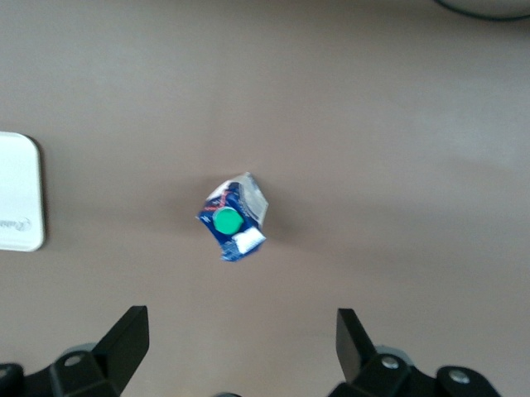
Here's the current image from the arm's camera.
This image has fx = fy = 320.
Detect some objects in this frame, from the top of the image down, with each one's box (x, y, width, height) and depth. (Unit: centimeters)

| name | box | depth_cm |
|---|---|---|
| white plastic box | [0, 132, 45, 119] | 59.3 |
| blue drink carton | [196, 173, 72, 88] | 40.7 |

